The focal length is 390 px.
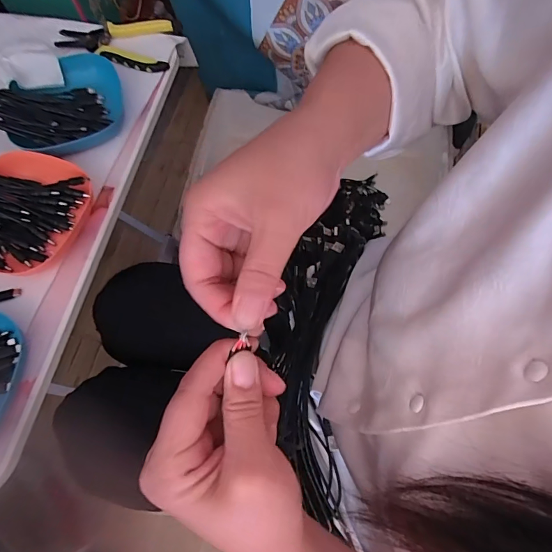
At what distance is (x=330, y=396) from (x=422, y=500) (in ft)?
0.368

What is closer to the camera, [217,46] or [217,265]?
[217,265]

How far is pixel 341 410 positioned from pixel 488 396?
12.7 cm

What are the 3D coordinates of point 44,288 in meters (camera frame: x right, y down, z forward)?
(-0.236, 0.012, 0.399)

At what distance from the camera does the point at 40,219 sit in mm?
417

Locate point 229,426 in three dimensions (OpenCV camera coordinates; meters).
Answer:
(-0.023, 0.075, 0.193)

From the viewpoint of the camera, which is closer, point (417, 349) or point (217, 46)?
point (417, 349)

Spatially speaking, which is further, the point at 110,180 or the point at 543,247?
the point at 110,180

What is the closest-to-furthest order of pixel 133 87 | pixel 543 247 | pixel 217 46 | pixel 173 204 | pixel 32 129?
1. pixel 543 247
2. pixel 32 129
3. pixel 133 87
4. pixel 217 46
5. pixel 173 204

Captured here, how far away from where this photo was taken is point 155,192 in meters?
1.049

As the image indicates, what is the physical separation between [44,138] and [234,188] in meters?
0.375

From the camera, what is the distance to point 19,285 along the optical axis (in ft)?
1.328

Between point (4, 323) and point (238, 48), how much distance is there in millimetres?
744

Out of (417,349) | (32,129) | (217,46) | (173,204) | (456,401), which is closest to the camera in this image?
(456,401)

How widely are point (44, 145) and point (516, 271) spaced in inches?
19.10

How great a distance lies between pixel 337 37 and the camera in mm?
257

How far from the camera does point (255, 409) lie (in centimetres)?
19.7

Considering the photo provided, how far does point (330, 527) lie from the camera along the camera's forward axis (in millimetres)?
373

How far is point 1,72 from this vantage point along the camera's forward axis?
46.6 cm

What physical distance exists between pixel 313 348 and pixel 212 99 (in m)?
0.787

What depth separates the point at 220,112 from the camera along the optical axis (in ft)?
3.273

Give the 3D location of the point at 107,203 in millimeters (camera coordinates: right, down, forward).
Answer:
(-191, -82, 445)

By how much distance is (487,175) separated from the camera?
225 mm
